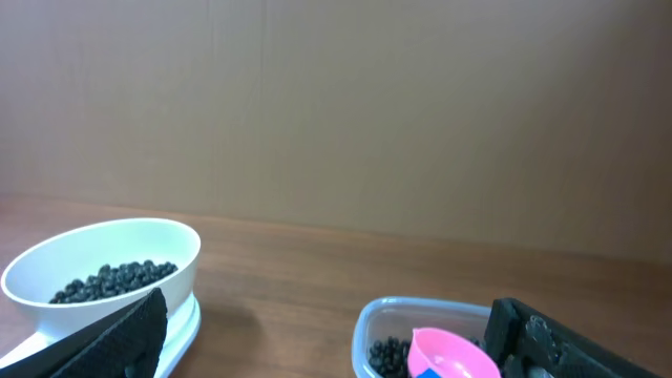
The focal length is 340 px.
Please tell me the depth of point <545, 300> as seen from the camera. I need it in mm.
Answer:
about 473 millimeters
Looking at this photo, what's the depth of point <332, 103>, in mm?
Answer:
about 584 millimeters
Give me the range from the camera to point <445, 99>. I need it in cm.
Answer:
about 55.6 centimeters
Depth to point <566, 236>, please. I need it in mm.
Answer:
about 600 millimeters
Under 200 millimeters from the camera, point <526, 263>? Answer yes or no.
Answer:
no
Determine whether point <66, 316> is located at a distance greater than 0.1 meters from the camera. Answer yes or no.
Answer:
yes
